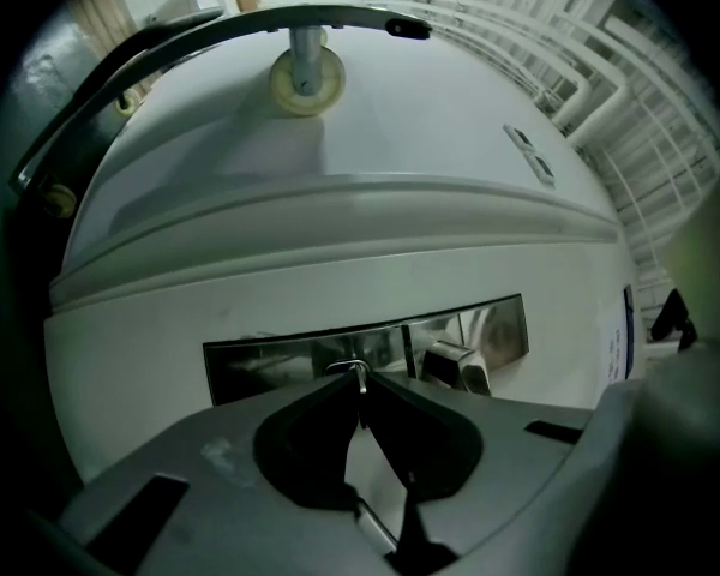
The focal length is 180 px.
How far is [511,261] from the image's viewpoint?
0.588 feet

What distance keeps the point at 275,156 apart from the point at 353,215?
16.3 centimetres

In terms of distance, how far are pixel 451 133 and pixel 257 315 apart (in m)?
0.436

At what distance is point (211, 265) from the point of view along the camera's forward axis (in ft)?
0.507

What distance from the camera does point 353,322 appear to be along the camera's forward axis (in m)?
0.141

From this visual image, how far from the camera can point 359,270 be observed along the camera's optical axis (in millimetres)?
153

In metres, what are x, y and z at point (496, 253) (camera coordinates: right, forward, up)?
(0.154, 0.177, 0.038)

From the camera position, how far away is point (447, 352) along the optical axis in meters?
0.110

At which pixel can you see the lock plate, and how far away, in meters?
(277, 360), 0.128 meters

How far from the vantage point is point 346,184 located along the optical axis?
19.4cm

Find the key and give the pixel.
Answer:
(361, 384)

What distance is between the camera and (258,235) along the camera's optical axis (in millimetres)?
171

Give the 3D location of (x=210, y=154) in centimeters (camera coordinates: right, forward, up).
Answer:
(-24.7, 20.5, 22.1)

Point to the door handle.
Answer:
(455,365)

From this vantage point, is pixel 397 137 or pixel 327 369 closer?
pixel 327 369

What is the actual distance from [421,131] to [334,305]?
1.122 feet

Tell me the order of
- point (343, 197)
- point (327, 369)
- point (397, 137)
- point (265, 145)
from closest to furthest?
1. point (327, 369)
2. point (343, 197)
3. point (265, 145)
4. point (397, 137)

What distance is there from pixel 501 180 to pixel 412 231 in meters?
0.242

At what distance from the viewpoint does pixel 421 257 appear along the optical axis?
0.531ft
